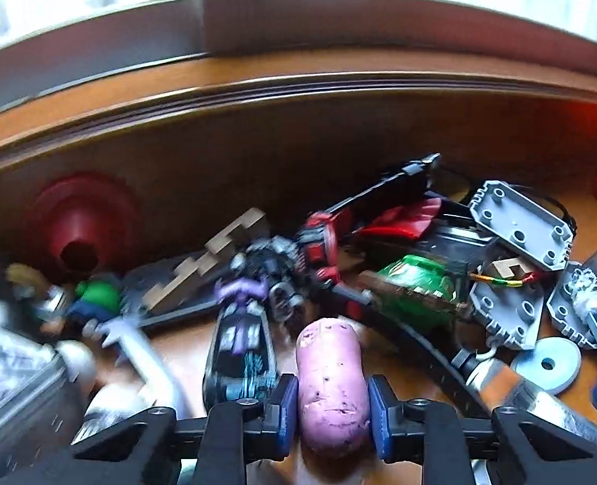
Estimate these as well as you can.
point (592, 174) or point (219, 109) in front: Point (219, 109).
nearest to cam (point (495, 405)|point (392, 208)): Point (495, 405).
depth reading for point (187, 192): 22 centimeters.
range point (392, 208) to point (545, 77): 24 centimeters.
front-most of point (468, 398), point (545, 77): Point (468, 398).
